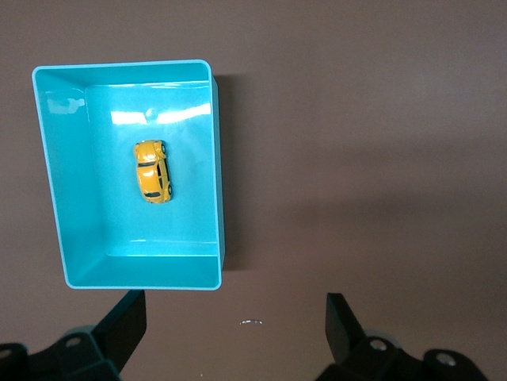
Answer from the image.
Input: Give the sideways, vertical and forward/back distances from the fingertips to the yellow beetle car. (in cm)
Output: left by 15.4 cm, then up by 5.5 cm, then forward by 33.4 cm
